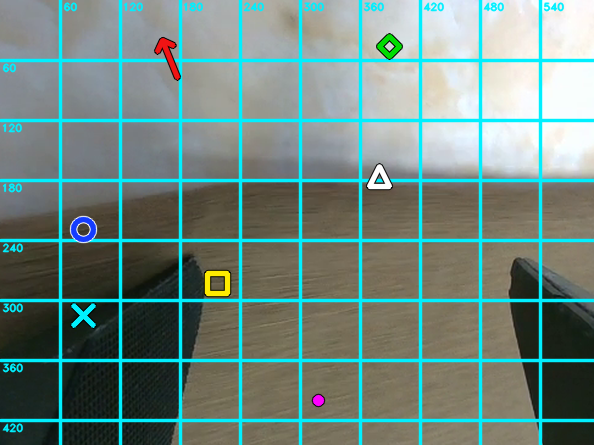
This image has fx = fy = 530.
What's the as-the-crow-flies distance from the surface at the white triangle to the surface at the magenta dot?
94 mm
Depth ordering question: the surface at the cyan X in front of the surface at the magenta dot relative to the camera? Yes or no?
Yes
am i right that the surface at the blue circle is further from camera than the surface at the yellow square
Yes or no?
No
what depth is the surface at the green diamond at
160 mm
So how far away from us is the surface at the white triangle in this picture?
180 mm
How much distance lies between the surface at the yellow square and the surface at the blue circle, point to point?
43 mm
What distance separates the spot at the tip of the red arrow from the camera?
128 mm
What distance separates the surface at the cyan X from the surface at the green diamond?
113 mm
